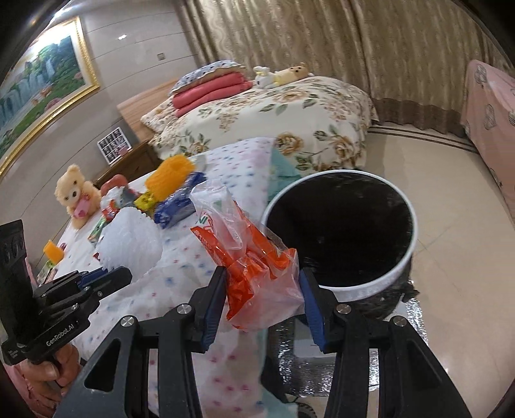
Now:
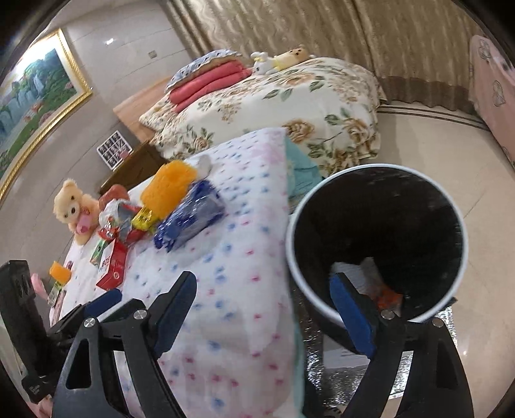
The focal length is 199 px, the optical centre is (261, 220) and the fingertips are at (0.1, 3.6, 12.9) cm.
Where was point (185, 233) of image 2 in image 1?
[181, 212]
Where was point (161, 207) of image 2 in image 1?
[162, 191]
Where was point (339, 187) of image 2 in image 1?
[310, 187]
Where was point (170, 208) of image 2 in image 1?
[169, 192]
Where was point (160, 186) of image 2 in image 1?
[164, 173]
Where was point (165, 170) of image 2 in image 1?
[169, 161]
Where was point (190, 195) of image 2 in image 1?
[188, 182]
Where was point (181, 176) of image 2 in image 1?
[182, 167]
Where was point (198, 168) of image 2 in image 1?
[195, 166]
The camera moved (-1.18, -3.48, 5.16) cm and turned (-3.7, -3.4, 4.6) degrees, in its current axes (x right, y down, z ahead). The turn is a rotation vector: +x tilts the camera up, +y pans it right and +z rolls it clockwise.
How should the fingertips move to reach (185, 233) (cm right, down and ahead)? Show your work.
In image 1: (181, 212)
Lens distortion: small
With the camera's turn undone = (181, 212) rotated by (3.7, 3.4, -4.6) degrees = (193, 205)
Shift in y = 205 - 233 = -28 px
Pixels from centre = 205 - 220 = -15 px
Depth = (focal length * move down - pixels from centre * move ahead) / shift = (199 * (-3.48) - (-15) * 5.16) / (-28) = (-692.52 - (-77.4)) / (-28) = -615.12 / (-28) = 22.0 cm
Right of the camera: about -8.9 cm
Down from the camera: about 1.4 cm
From the fingertips = (right, down, depth) - fingertips = (-8.9, 1.4, 22.0) - (0.1, 3.6, 12.9) = (-9.0, -2.2, 9.1) cm
Would the fingertips close on that exact spot? no
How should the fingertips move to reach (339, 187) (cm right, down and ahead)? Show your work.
In image 1: (310, 187)
Lens distortion: too large to triangulate
Depth: about 24.8 cm
Right of the camera: about 10.3 cm
Down from the camera: about -4.4 cm
From the fingertips = (right, down, depth) - fingertips = (10.3, -4.4, 24.8) - (0.1, 3.6, 12.9) = (10.2, -8.0, 11.9) cm
Would the fingertips close on that exact spot? no
